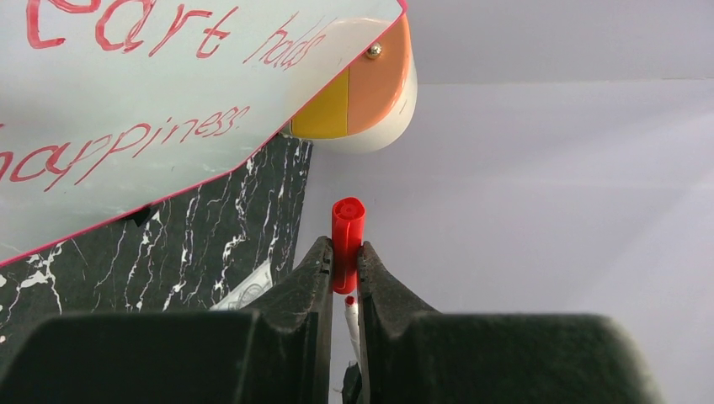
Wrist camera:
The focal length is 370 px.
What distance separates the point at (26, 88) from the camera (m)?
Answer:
That's 0.126 m.
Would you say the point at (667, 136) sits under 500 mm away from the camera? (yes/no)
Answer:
no
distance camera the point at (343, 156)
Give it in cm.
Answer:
About 84.9 cm.
